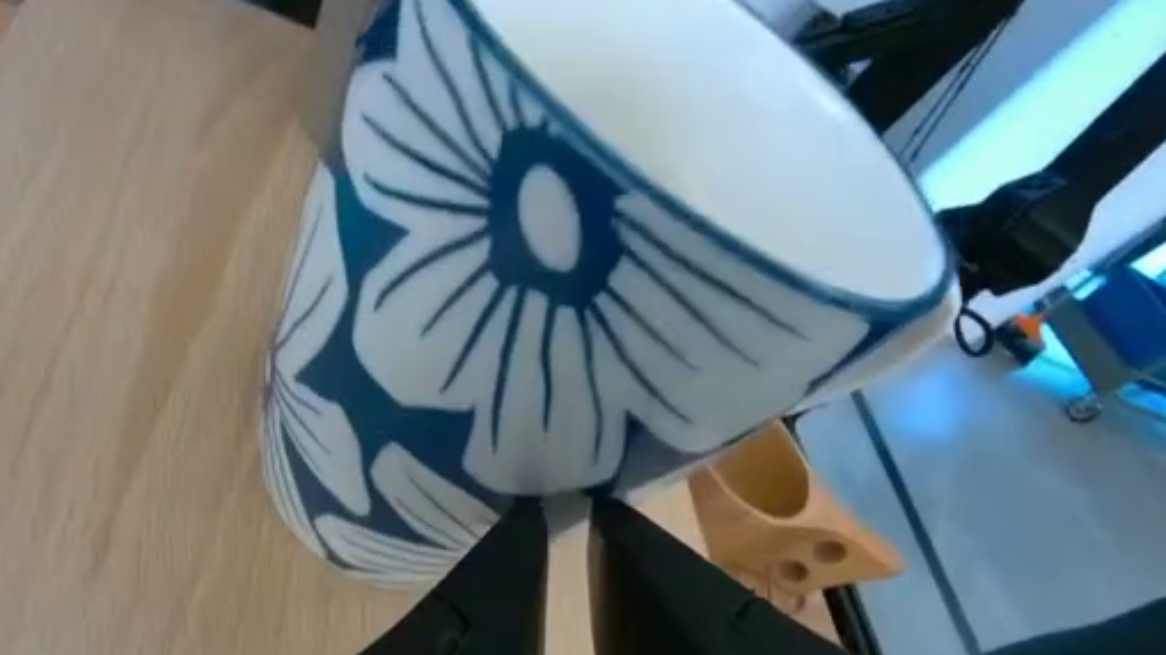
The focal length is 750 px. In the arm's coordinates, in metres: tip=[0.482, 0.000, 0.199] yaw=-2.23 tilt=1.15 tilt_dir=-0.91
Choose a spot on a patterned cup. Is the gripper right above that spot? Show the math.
Patterned cup: at (550, 273)
Going straight down, the gripper lands at: (558, 524)
Offset right in the image ≈ -0.023 m
Offset up in the image ≈ 0.006 m
Image right, in the arm's axes = (cos(yaw), sin(yaw)) = (cos(-2.23), sin(-2.23)) = (-0.612, -0.790)
Image up, in the arm's axes = (-sin(yaw), cos(yaw)) = (0.790, -0.612)
Move = offset right * image right + offset up * image up = -0.023 * (-0.612, -0.790) + 0.006 * (0.790, -0.612) = (0.019, 0.014) m
Target = tip + move = (0.482, 0.000) + (0.019, 0.014) = (0.501, 0.014) m
Distance to move = sqrt(0.019^2 + 0.014^2) = 0.024 m
Lined up (within 0.02 m)? 0.024 >= 0.02, so no
